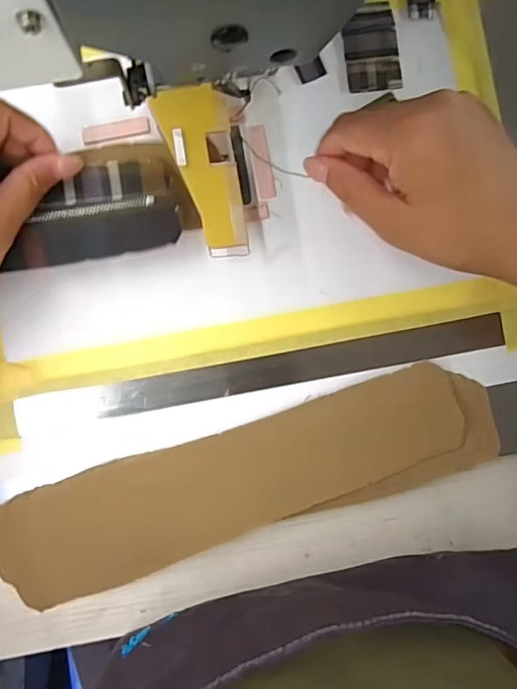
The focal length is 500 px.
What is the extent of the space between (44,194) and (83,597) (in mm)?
240

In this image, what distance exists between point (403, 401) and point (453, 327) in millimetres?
60

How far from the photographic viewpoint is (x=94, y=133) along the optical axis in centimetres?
32.0

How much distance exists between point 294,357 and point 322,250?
0.070m

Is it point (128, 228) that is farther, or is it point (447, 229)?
point (128, 228)

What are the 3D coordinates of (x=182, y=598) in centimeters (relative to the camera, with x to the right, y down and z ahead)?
(-4.7, 15.9, 31.0)

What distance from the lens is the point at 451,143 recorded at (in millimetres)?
239

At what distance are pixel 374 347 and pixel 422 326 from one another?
3.4 cm

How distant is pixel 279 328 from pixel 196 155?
0.113 metres

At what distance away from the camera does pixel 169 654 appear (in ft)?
0.753

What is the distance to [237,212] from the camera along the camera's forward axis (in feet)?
0.957

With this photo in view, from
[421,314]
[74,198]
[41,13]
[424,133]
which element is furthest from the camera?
[421,314]

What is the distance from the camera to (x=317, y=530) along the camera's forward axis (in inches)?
12.65

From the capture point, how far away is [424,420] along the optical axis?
1.019 ft

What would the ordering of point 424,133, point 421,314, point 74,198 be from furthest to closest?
point 421,314
point 74,198
point 424,133

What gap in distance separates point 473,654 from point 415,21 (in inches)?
14.28

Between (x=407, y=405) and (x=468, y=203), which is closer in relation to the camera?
(x=468, y=203)

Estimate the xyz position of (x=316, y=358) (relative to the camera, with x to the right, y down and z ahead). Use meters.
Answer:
(0.037, 0.009, 0.317)

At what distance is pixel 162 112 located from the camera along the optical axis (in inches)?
11.51

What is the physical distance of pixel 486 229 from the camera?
0.247 m

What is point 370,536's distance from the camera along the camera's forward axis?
321 mm

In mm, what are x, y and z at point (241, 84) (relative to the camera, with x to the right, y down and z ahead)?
(-9, -149, 291)

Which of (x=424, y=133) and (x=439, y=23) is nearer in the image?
(x=424, y=133)
